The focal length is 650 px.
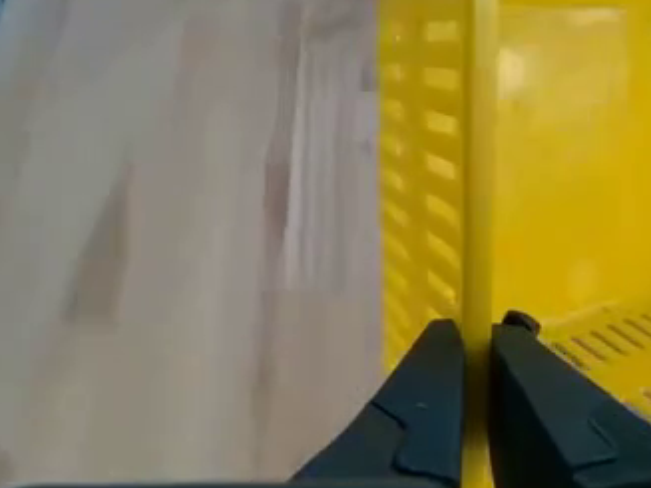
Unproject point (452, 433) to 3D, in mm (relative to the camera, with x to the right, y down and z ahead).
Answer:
(13, 19, 65)

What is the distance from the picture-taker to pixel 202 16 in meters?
0.502

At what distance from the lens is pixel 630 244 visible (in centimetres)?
19.9

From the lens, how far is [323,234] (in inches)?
15.87

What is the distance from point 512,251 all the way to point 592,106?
0.050 m

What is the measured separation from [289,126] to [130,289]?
0.487 ft

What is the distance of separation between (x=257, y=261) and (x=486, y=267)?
30.5cm

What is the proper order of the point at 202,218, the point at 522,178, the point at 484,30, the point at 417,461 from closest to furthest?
the point at 417,461
the point at 484,30
the point at 522,178
the point at 202,218

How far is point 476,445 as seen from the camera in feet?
0.308

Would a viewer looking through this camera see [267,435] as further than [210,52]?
No

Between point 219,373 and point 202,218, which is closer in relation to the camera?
point 219,373

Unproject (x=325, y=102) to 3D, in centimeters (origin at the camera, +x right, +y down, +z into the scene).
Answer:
(0.1, -9.9, 45.4)

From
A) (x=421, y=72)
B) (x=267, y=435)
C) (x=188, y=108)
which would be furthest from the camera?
(x=188, y=108)

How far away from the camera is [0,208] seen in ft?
1.403

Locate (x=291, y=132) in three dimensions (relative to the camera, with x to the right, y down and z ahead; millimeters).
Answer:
(-21, -76, 443)

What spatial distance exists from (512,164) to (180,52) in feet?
1.193

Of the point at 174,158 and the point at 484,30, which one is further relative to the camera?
the point at 174,158

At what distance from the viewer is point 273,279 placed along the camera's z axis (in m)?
0.390

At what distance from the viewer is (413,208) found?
0.437ft

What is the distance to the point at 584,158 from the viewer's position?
187 millimetres

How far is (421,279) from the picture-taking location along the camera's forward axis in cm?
13.1

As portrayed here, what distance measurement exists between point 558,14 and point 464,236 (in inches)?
4.25

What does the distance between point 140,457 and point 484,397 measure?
294 mm
